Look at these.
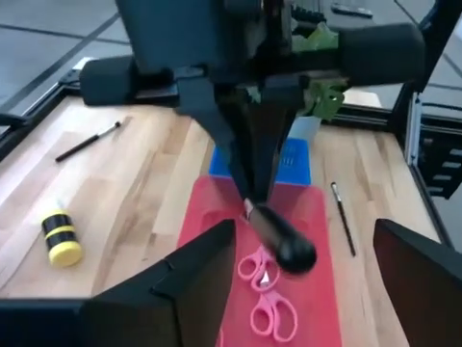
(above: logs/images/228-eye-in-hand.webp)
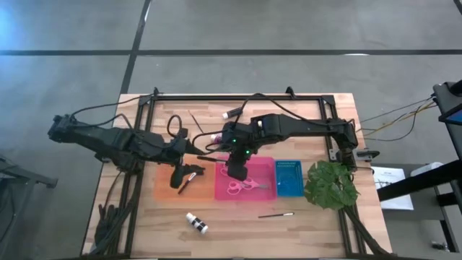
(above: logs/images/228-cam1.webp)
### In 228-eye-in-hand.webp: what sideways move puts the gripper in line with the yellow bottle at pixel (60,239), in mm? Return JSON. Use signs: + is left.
{"left_mm": 283}

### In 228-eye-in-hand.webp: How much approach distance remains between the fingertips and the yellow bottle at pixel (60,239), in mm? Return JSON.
{"estimate_mm": 236}

